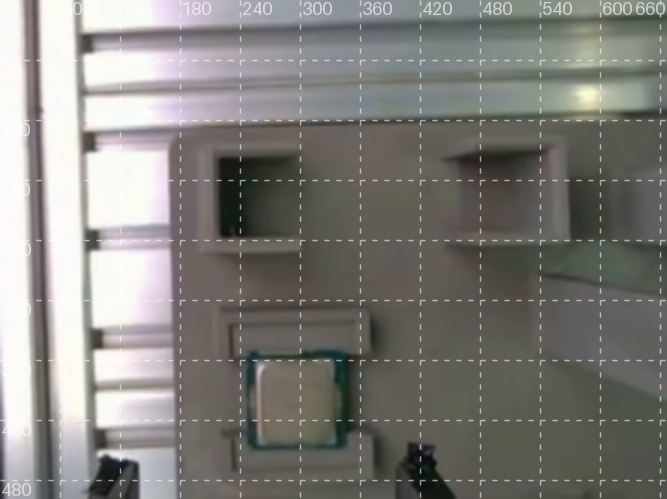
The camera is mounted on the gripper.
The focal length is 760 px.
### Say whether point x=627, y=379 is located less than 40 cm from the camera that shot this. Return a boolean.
true

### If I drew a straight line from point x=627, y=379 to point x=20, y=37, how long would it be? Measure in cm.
25.2 cm

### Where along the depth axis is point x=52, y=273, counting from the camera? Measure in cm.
29.4 cm

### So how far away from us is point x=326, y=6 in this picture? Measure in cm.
30.4 cm

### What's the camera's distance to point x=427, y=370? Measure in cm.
31.0 cm

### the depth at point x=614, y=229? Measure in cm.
31.8 cm

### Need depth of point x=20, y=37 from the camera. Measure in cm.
28.4 cm

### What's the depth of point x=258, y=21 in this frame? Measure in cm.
30.0 cm

